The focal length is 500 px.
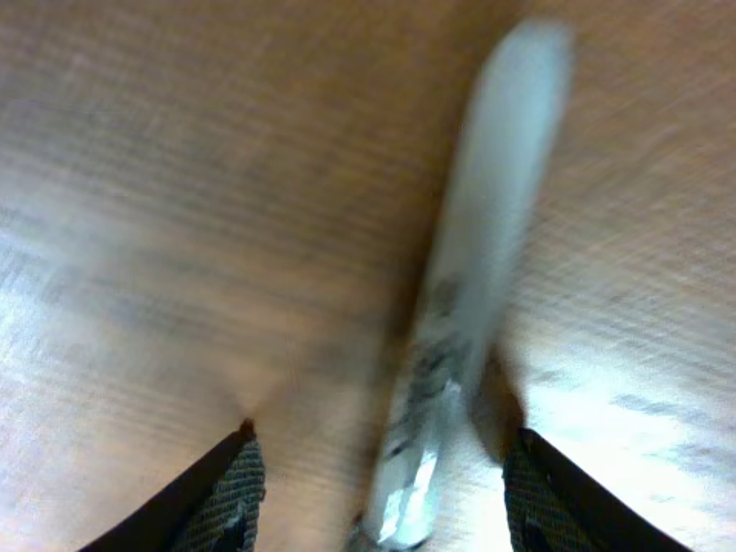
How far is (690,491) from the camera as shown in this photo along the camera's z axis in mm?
100

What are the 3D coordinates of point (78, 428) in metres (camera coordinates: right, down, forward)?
(-0.054, 0.029, 0.095)

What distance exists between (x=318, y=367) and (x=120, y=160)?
46 mm

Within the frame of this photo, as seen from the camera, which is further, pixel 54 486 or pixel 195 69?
pixel 54 486

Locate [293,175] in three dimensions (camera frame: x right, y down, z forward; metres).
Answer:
(-0.011, -0.015, 0.077)

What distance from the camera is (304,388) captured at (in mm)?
91

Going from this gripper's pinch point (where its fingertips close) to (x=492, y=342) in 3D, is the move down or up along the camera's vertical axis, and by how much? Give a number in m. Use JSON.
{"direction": "up", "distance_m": 0.022}

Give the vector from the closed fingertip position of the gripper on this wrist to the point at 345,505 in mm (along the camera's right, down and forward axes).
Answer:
(-7, 13, 7)

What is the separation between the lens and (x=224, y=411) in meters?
0.093

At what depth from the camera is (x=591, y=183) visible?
0.076 meters

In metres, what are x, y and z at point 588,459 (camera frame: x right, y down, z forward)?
(0.044, 0.036, 0.097)

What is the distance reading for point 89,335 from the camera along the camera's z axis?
0.087 meters

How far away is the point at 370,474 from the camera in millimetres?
98

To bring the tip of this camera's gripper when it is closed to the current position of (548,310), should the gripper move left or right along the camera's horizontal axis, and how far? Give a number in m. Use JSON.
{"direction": "right", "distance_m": 0.029}

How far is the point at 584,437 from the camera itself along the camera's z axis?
9.5cm

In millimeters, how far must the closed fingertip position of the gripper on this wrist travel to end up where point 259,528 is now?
32

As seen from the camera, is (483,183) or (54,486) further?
(54,486)

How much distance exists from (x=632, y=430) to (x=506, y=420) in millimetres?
25

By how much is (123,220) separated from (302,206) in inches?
1.12

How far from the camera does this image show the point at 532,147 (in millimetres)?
72

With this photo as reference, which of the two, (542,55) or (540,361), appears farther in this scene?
(540,361)

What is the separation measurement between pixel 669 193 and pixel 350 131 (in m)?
0.051

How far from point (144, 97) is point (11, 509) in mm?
89

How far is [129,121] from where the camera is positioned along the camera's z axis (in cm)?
7.4
